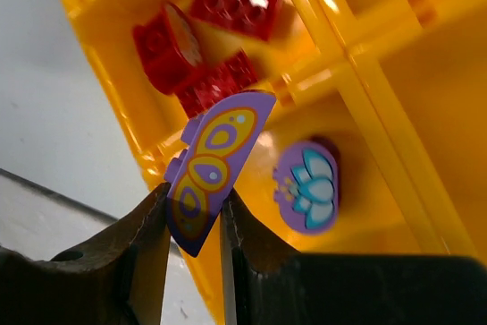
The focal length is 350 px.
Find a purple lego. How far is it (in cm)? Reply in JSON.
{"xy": [222, 136], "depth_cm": 11.8}
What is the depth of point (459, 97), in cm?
20.8
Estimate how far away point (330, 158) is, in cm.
22.1
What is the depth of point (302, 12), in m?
0.171
